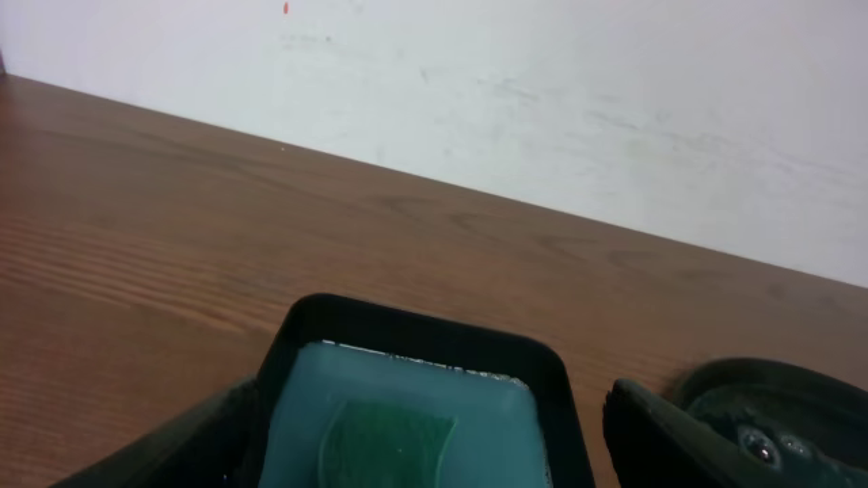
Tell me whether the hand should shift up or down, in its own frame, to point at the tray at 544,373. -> Move down.
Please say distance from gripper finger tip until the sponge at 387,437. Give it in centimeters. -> 18 centimeters in a straight line.
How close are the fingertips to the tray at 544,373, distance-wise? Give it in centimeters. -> 23 centimeters.
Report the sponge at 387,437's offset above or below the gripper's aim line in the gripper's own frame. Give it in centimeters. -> It's 14 centimeters down in the gripper's frame.
